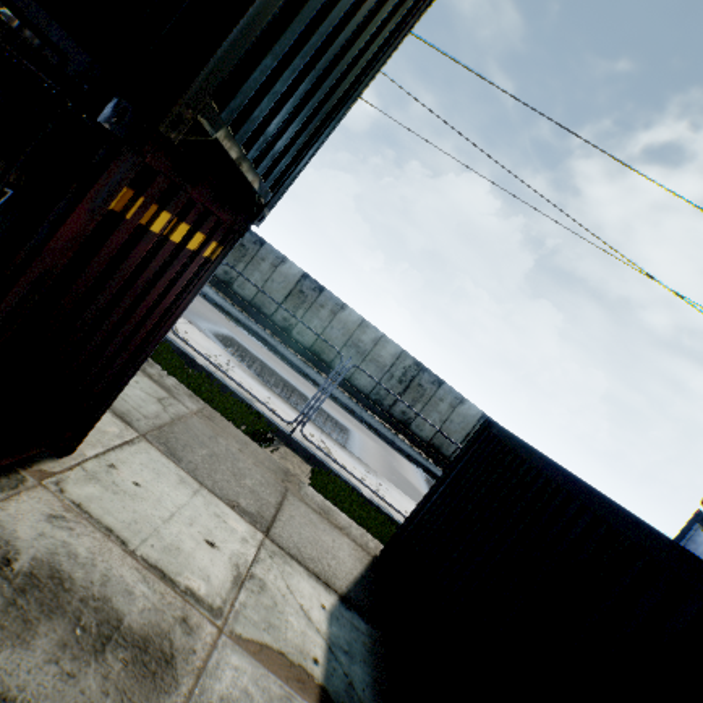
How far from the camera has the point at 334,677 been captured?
5180 millimetres

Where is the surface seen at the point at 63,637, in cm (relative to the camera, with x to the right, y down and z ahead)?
(-191, 189, 350)

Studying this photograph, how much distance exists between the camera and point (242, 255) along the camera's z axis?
25096 millimetres

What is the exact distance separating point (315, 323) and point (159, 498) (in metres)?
19.6

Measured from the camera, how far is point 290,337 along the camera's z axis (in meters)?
25.2

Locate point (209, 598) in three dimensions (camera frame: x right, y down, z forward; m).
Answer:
(-1.32, 2.29, 4.89)

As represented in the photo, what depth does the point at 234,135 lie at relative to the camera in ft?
11.5

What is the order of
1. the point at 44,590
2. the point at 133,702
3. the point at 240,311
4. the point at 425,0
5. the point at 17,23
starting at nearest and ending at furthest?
the point at 17,23
the point at 133,702
the point at 44,590
the point at 425,0
the point at 240,311

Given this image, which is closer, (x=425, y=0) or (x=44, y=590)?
(x=44, y=590)

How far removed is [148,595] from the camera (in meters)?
4.37

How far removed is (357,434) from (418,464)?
4661mm

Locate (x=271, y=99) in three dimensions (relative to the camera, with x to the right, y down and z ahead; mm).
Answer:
(-572, -1788, 3604)

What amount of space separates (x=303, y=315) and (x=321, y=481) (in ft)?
50.9

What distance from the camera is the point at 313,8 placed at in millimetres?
3231

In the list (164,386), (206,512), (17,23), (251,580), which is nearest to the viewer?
(17,23)

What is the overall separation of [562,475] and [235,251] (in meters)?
22.0

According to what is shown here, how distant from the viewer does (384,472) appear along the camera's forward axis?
54.1 ft

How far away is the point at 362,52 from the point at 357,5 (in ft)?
2.37

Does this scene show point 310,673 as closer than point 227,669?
No

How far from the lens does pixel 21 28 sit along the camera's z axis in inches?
72.5

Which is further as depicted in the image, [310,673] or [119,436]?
[119,436]

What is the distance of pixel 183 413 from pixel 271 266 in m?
17.5

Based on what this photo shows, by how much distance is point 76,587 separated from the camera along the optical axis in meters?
3.93
